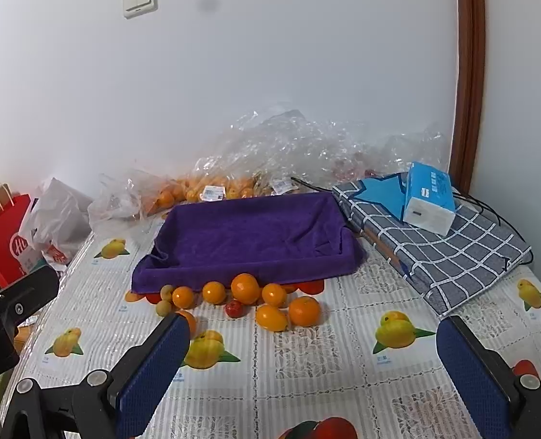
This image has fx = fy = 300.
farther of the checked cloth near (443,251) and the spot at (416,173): The spot at (416,173)
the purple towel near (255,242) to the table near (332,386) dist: 29.4 cm
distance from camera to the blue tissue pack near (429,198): 44.6 cm
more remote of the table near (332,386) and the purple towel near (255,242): The purple towel
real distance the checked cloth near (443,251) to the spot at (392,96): 42.7 cm
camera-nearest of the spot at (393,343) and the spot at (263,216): The spot at (393,343)
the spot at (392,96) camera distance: 64.5 cm
